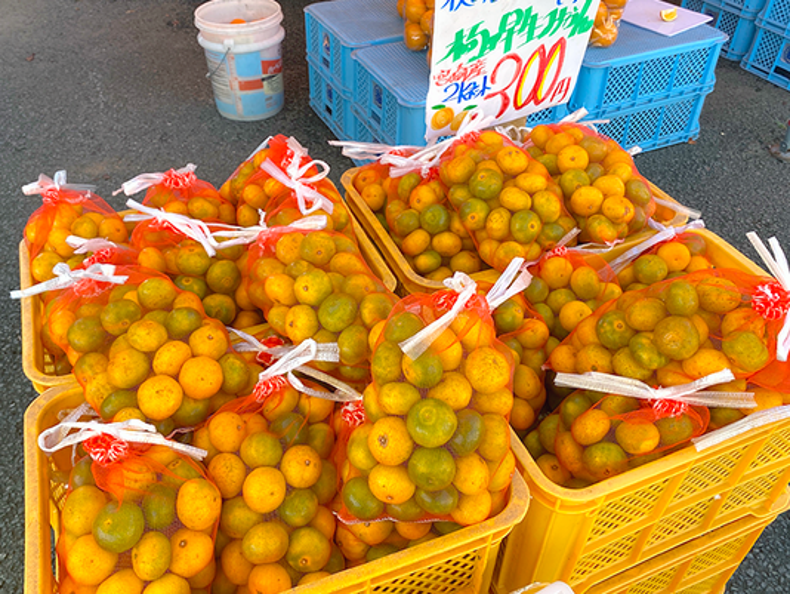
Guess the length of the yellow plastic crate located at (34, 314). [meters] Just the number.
0.54
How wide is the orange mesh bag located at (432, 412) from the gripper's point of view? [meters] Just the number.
0.18
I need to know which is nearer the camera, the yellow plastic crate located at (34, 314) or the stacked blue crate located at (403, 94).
yellow plastic crate
